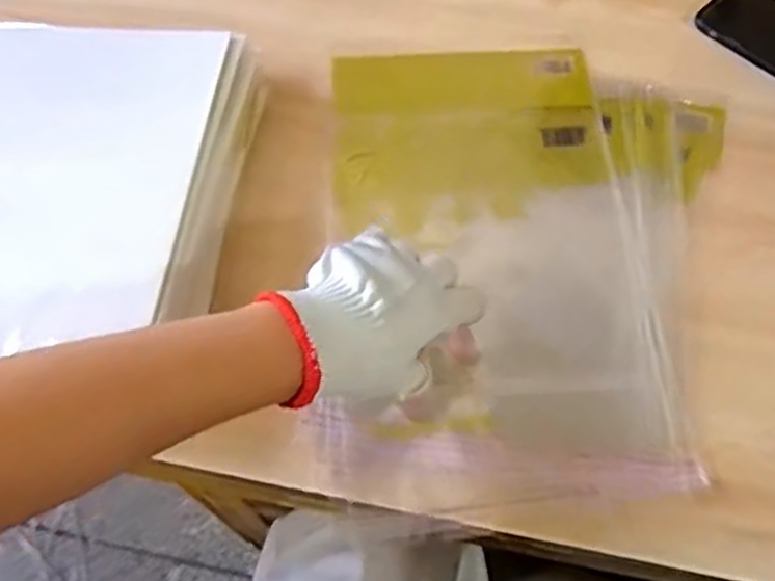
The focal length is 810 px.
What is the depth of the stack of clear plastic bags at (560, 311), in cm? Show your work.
Edges: (516, 50), (516, 503)
True size ≈ 33.2 cm
Size in pixels = 503 − 50 = 453 px
Depth = focal length × true size ÷ size in pixels = 810 × 33.2 ÷ 453 = 59.4 cm
